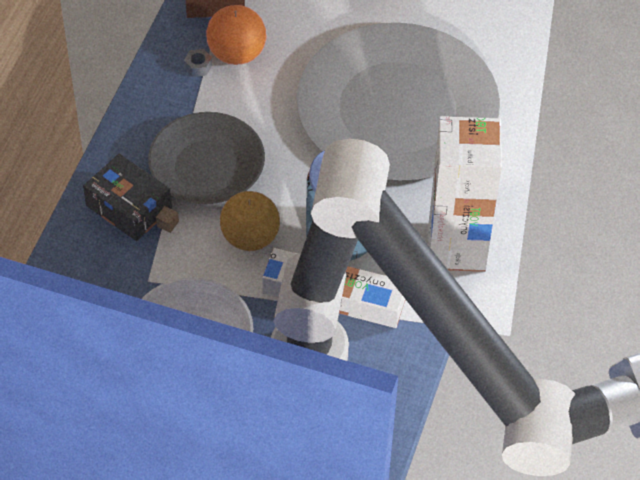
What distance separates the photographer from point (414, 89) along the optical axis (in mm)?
2440

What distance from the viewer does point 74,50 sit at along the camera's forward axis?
342.4 centimetres

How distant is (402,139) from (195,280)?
35.6 centimetres

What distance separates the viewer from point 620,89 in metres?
3.388

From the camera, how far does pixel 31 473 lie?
82.97 inches

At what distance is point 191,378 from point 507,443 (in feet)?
1.117

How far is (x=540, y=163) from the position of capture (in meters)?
3.288

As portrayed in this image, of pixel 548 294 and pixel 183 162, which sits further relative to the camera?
pixel 548 294

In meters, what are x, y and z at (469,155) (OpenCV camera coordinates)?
(0.170, -0.096, 2.115)

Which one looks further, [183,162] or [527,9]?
[527,9]

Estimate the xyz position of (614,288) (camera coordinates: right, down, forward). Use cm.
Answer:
(49.7, 8.2, 313.8)

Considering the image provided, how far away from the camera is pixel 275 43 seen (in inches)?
97.95

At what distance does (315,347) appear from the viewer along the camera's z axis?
214.1 centimetres

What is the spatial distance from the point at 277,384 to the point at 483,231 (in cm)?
53.1

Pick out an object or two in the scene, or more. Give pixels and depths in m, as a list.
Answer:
- box [127, 196]: 2.284 m
- plate [207, 157]: 2.371 m

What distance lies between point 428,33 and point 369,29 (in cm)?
7.9

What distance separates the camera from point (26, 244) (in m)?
2.817

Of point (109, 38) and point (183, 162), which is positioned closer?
point (183, 162)
